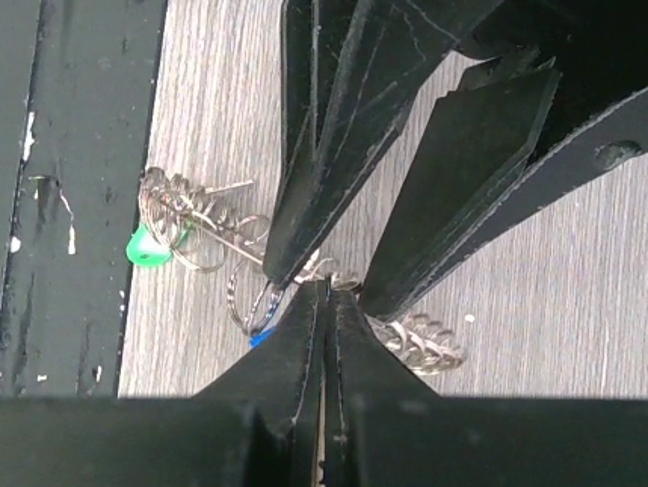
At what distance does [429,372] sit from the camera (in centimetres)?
33.7

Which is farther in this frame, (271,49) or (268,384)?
(271,49)

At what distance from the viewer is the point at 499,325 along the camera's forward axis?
0.346m

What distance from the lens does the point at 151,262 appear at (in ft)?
1.026

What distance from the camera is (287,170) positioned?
16.0 centimetres

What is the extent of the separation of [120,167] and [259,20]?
4.26 inches

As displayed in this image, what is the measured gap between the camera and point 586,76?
0.115 meters

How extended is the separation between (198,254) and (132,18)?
0.420ft

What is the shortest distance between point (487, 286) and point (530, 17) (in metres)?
0.233

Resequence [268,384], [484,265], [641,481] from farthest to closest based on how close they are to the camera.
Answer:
[484,265]
[268,384]
[641,481]

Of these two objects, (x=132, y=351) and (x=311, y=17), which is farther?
(x=132, y=351)

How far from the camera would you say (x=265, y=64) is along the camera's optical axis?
31.9 centimetres

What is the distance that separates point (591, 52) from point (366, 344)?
0.242 ft

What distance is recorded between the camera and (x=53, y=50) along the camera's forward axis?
301mm

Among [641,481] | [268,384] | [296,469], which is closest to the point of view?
[641,481]

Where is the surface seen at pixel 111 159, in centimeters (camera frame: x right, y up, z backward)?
(-11.1, 4.4, -30.8)

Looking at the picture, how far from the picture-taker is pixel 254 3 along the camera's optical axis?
31.8 cm

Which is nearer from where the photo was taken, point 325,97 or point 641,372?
point 325,97

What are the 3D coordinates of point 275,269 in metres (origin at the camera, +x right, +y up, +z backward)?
(-0.012, -0.007, -0.151)

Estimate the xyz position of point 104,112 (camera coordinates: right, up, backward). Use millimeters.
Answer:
(-113, 68, -306)

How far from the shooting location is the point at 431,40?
10.0 centimetres

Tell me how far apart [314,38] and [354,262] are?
20.3 centimetres

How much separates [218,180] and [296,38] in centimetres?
17.1
